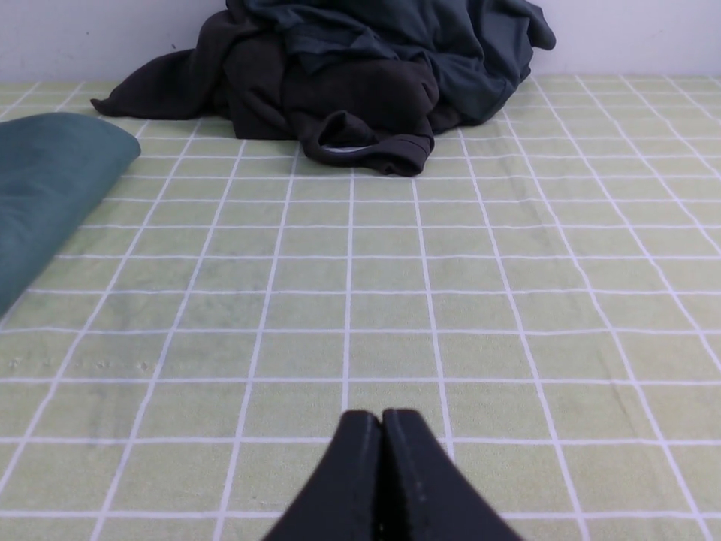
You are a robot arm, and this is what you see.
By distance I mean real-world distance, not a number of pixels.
What's the length of the vector from the spot at pixel column 572, row 486 to the spot at pixel column 54, row 285? about 31 cm
Depth reading at the spot at pixel column 572, row 486? about 28 cm
What's the z-distance of the spot at pixel column 54, row 285 from the camera? about 40 cm
How far is it from the spot at pixel column 206, row 338 over to the spot at pixel column 436, row 62? about 35 cm
If you measured from the camera, how much farther would the spot at pixel column 436, row 62 be than the spot at pixel column 251, row 191? about 9 cm
Depth of the spot at pixel column 181, row 277 from the viewer? about 41 cm
how far away is the spot at pixel column 182, row 304 from the camera in this shot about 38 cm
